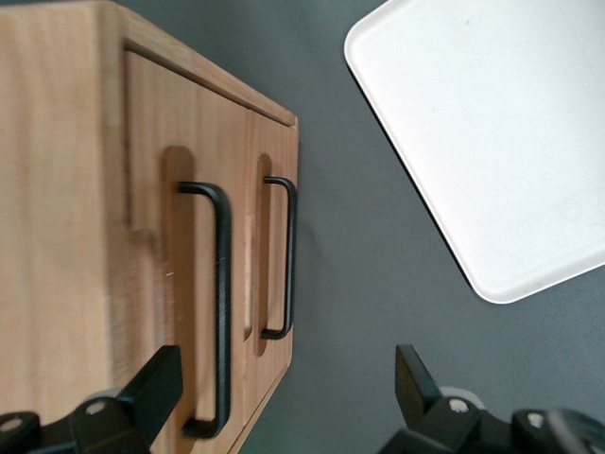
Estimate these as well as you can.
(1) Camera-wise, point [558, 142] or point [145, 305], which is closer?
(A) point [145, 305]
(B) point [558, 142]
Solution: A
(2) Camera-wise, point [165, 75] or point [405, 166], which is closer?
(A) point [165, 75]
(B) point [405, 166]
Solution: A
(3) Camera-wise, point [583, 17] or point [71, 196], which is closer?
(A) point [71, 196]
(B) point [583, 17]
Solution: A
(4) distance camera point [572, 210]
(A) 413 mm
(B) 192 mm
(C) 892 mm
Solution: A
